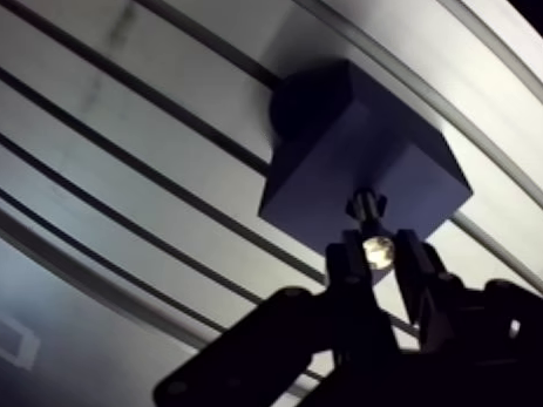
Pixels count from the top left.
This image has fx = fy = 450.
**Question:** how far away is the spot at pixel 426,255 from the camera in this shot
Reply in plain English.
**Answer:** In this image, the depth of the spot at pixel 426,255 is roughly 151mm.

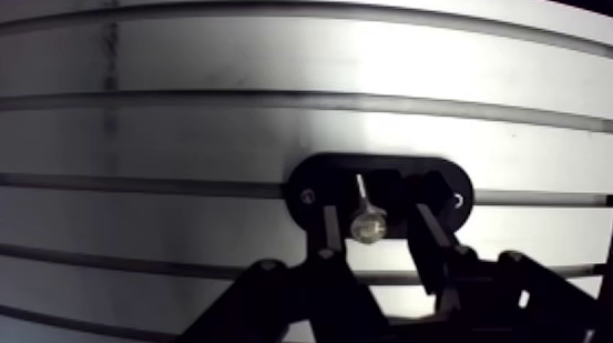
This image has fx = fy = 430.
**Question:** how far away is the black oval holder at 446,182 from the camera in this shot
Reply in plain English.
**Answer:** In this image, the depth of the black oval holder at 446,182 is roughly 209mm.

